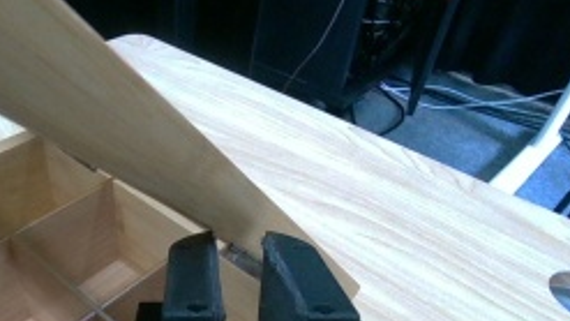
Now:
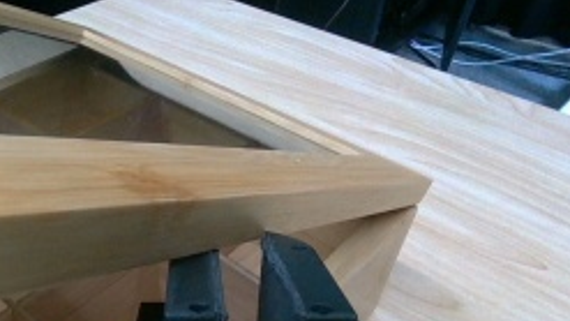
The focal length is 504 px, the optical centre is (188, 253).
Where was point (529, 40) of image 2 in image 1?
[491, 86]
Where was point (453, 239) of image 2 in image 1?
[391, 318]
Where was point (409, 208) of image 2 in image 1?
hidden
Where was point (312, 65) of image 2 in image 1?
[272, 131]
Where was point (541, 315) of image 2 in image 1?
out of view
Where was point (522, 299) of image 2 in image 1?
out of view
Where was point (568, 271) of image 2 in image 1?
out of view
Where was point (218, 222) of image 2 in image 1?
on the gripper
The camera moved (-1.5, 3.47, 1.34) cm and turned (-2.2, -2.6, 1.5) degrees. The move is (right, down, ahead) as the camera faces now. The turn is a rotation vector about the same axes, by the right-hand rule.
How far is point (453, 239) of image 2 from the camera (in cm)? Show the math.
Same point in image 1: (391, 318)
Lens distortion: small
Without the rotation = (391, 318) rotated by (2.2, 2.6, -1.5) degrees = (419, 294)
Parallax in y = 294 - 239 = 55 px
Pixels from centre = 294 - 253 = 41 px
Depth = (focal length * move down - pixels from centre * move ahead) / parallax = (504 * 3.47 - 41 * 1.34) / 55 = (1748.88 - 54.94) / 55 = 1693.94 / 55 = 30.8 cm
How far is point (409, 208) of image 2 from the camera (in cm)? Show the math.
Same point in image 1: hidden, so can't triangulate
Depth ≈ 21.4 cm
